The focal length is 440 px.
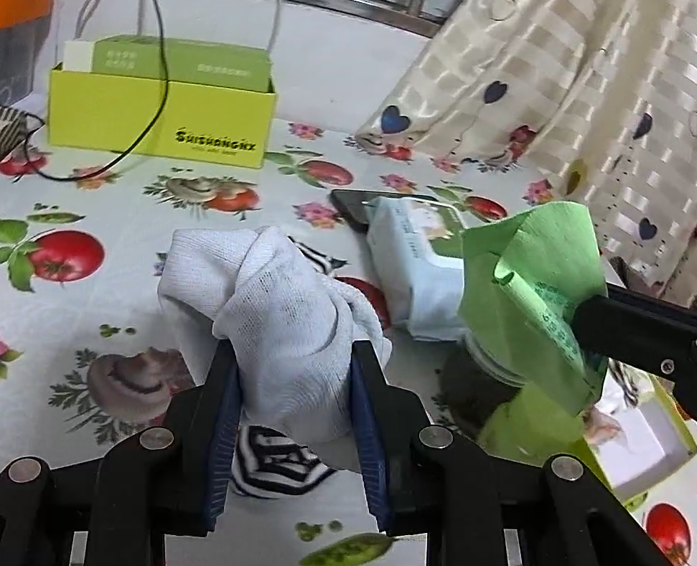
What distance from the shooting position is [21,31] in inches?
16.87

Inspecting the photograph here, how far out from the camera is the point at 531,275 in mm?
137

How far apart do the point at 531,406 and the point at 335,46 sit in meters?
0.57

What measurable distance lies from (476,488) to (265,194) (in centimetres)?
43.5

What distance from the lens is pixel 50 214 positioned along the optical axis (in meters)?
0.33

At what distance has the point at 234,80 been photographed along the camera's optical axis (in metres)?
0.43

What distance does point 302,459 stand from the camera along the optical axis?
221 mm

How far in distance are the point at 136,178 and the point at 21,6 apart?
32.3cm

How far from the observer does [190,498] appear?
68 mm

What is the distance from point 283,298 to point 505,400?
220 mm

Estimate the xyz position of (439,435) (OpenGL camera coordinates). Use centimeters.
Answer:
(1.9, -3.0, -8.3)

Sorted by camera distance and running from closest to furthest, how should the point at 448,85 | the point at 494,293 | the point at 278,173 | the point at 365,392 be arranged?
1. the point at 365,392
2. the point at 494,293
3. the point at 278,173
4. the point at 448,85

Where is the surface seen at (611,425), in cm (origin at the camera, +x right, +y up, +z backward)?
(20.2, -11.1, -28.1)

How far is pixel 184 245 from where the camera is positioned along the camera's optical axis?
0.408ft

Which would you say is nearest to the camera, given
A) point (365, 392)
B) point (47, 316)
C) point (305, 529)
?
point (365, 392)

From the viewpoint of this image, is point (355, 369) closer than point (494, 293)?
Yes

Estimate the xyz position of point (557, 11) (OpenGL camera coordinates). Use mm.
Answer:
(324, 382, -507)

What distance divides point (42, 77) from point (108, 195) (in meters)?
0.39

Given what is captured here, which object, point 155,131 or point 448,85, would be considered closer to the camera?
point 155,131

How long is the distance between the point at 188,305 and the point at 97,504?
7.0 centimetres

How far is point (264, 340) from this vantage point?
10.9cm

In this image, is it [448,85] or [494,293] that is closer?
[494,293]

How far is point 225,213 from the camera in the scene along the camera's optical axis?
0.41 m
